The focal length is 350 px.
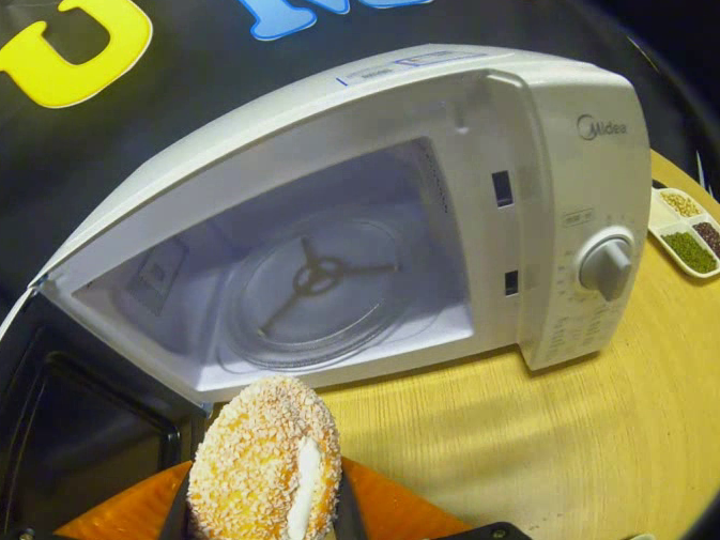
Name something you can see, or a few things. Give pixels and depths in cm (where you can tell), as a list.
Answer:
- control panel (590, 262)
- microwave (541, 198)
- glass turntable (338, 289)
- door (55, 444): 11.5 cm

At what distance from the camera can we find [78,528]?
4.3 cm

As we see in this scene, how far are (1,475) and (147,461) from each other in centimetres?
13.6

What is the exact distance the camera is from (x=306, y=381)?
28.5 cm

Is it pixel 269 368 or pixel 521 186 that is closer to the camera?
pixel 521 186

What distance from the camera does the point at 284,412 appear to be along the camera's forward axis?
0.359 ft

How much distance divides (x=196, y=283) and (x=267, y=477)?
35.3cm

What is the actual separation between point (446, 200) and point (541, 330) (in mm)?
116

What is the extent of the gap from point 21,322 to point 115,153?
0.482 m

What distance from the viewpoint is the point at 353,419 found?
0.885 ft

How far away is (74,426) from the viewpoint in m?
0.139

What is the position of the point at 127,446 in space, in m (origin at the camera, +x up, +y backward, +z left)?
(-0.148, -0.177, 0.166)

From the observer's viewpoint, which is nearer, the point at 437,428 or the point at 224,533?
the point at 224,533

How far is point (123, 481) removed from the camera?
0.151 metres

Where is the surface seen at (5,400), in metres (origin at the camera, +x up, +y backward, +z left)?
(-0.074, -0.095, 0.188)

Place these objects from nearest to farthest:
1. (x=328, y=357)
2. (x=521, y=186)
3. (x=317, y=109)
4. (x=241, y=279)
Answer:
(x=317, y=109) < (x=521, y=186) < (x=328, y=357) < (x=241, y=279)

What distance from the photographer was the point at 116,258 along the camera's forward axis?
0.175 m

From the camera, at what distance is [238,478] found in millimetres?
87
